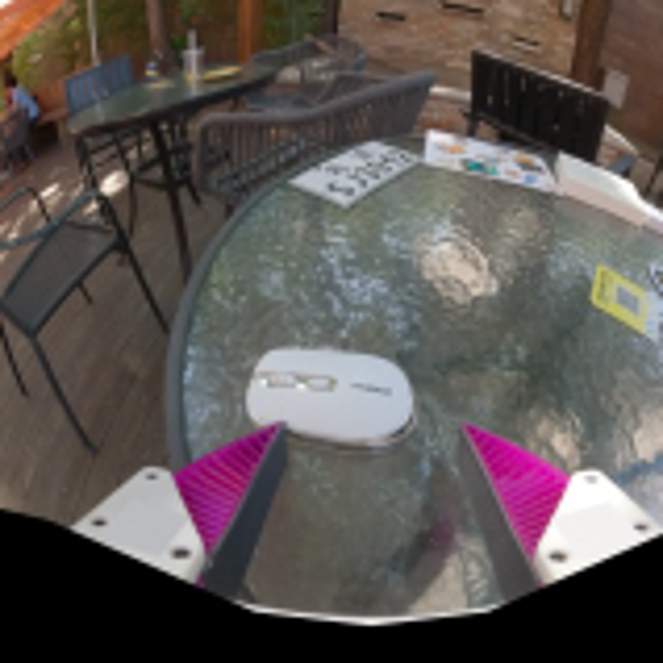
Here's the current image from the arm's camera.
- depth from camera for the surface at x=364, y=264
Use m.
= 0.314
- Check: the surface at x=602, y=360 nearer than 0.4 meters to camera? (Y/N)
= Y
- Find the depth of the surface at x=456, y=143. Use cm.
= 50.9
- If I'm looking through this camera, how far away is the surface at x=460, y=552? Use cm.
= 16.3
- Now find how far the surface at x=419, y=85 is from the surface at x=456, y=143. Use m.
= 0.292
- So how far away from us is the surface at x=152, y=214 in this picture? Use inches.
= 67.9
